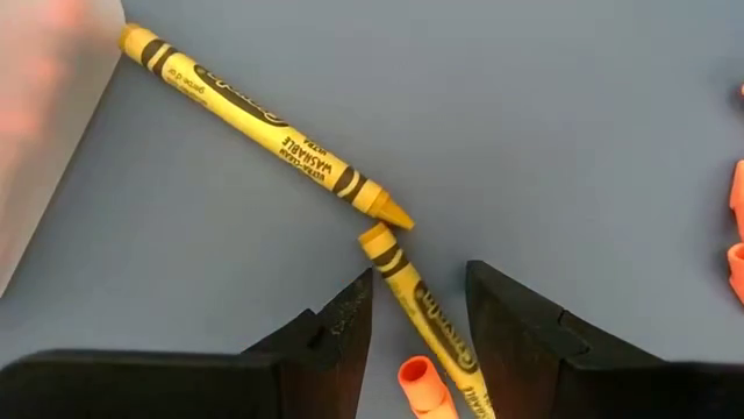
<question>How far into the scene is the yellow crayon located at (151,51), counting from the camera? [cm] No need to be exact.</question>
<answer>roughly 10 centimetres</answer>
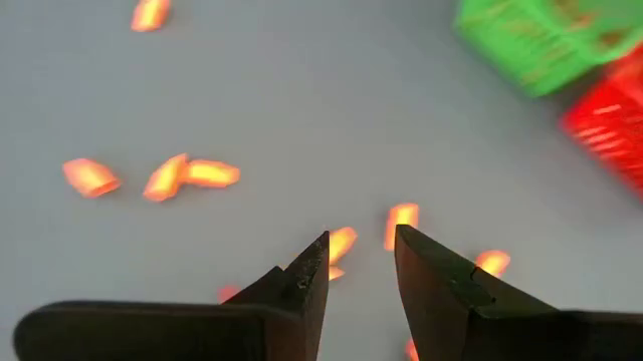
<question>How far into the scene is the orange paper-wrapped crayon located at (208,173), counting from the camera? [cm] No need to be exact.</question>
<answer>roughly 18 centimetres</answer>
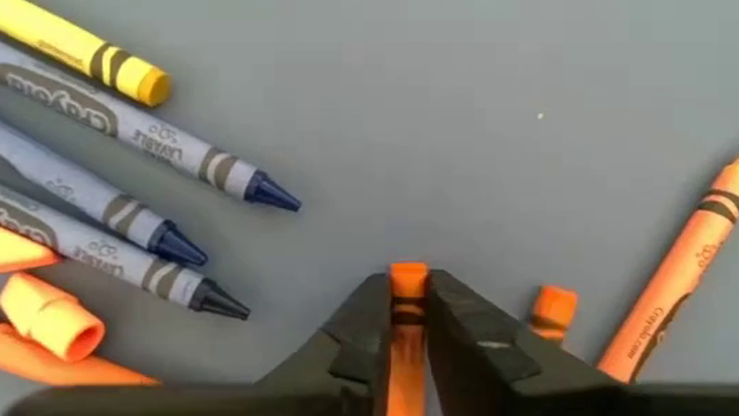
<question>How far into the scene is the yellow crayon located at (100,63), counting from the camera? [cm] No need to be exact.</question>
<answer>roughly 10 centimetres</answer>
